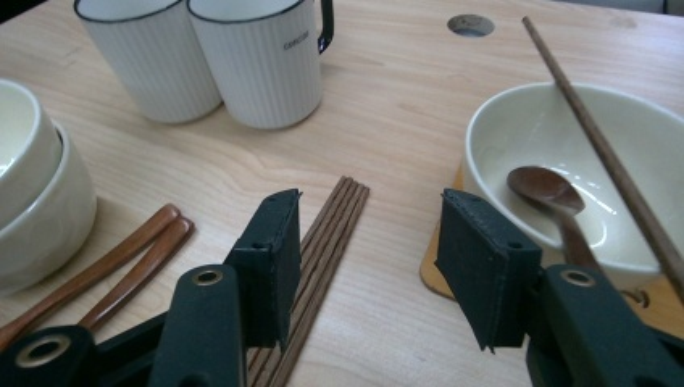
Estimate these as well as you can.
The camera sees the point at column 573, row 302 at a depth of 0.061 metres.
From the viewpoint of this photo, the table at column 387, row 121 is 0.295 metres away.
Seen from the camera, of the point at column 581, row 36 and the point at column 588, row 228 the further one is the point at column 581, row 36.
